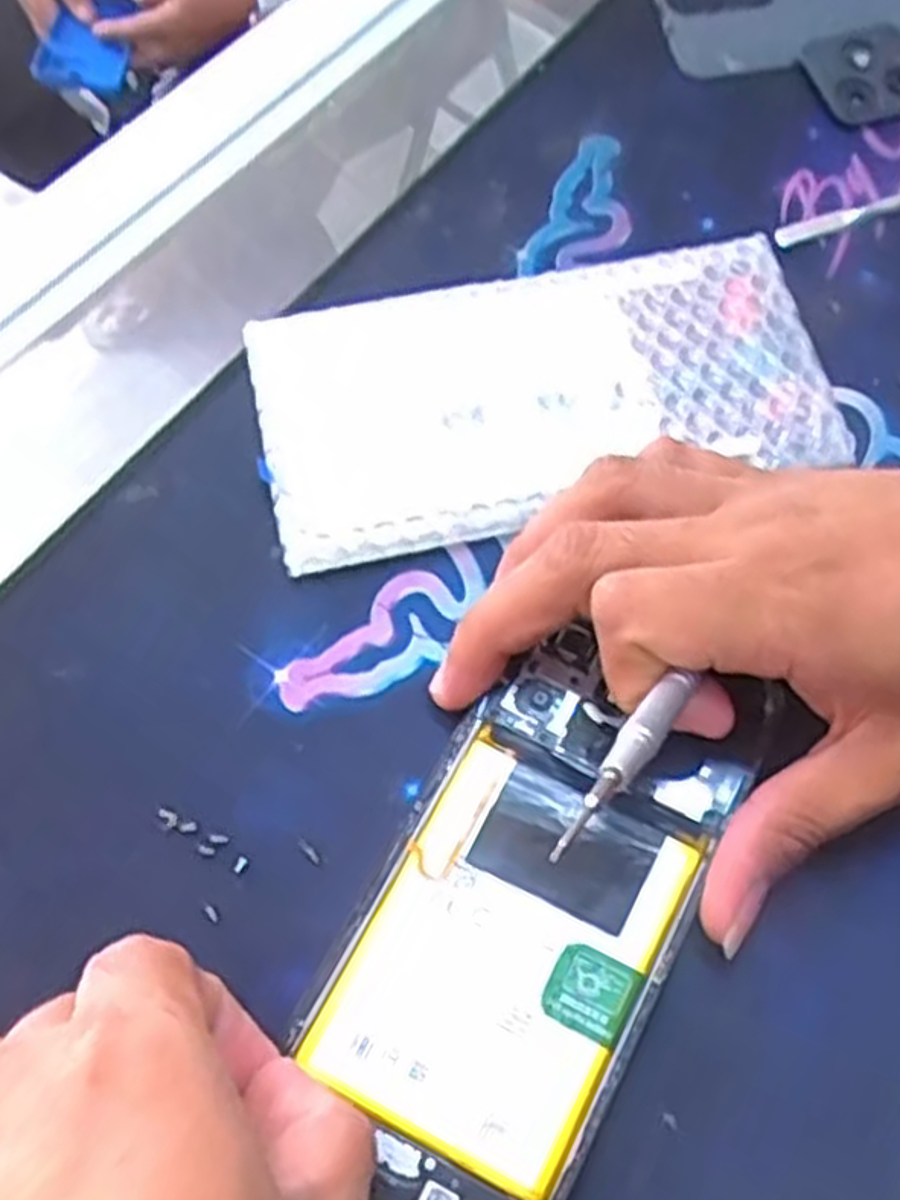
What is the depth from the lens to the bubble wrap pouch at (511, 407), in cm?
32.8
